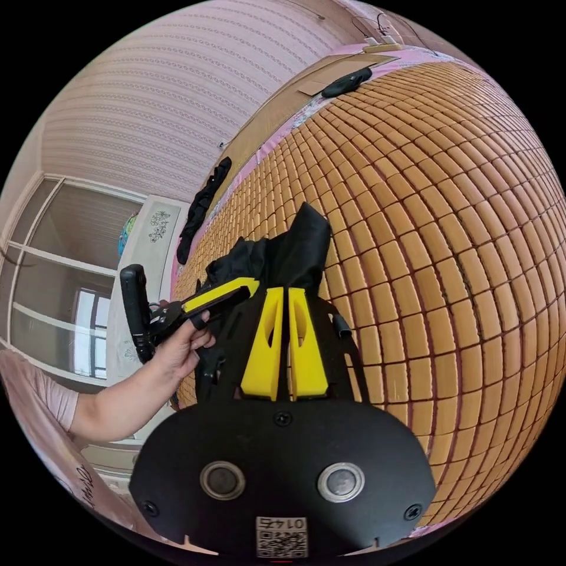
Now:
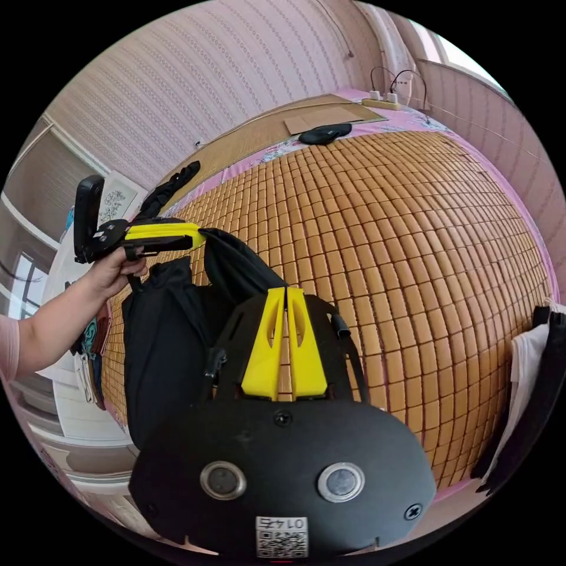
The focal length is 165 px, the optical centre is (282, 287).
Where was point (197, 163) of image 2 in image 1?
[227, 159]
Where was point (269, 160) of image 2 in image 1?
[300, 124]
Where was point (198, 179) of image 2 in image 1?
[233, 172]
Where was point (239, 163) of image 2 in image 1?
[269, 140]
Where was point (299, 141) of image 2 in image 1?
[323, 97]
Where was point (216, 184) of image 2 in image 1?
[253, 167]
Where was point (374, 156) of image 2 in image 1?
[410, 87]
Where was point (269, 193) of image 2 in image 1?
[314, 151]
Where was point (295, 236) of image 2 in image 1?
[367, 180]
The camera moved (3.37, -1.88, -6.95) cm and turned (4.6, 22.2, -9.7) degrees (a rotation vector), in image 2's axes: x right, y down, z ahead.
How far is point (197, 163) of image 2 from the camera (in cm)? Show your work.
Same point in image 1: (227, 159)
Lens distortion: too large to triangulate
Estimated depth ≈ 72.6 cm
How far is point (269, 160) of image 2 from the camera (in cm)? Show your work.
Same point in image 1: (300, 124)
Lens distortion: too large to triangulate
Estimated depth ≈ 44.1 cm
